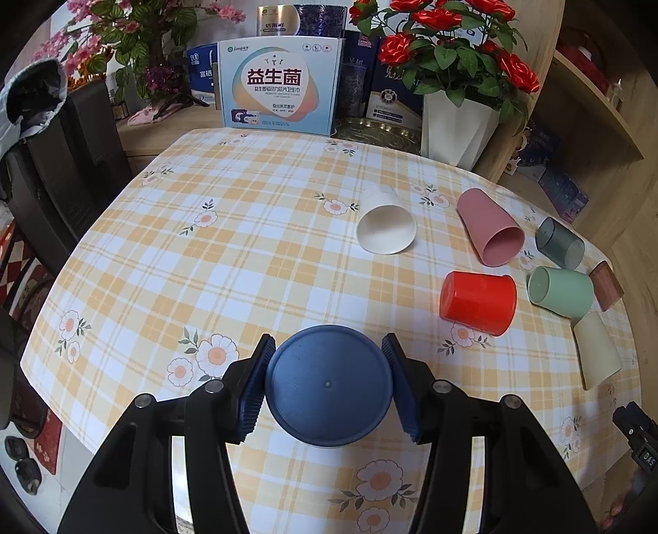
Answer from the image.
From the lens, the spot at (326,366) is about 86 mm away.
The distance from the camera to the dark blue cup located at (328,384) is 83 mm.
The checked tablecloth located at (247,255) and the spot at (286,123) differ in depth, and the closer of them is the checked tablecloth located at (247,255).
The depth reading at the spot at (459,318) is 213 mm.
